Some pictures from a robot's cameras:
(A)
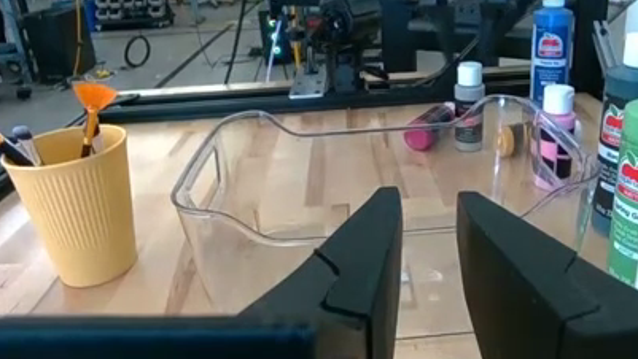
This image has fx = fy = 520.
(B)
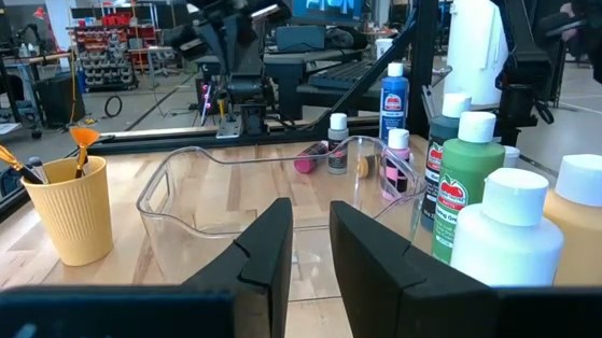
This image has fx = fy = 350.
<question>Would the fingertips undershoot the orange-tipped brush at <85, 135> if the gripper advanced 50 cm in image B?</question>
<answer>no</answer>
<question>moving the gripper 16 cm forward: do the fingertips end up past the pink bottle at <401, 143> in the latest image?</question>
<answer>no</answer>
